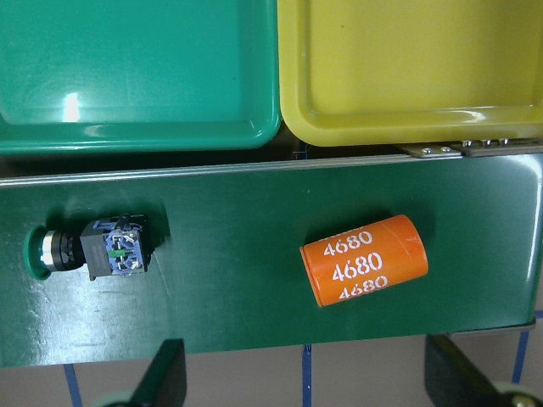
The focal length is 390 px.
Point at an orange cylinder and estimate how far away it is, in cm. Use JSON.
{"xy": [362, 260], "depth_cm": 27.0}
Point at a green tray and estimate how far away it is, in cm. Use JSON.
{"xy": [103, 75], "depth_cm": 31.7}
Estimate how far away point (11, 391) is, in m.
0.400
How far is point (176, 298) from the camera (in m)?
0.304
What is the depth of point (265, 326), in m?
0.315
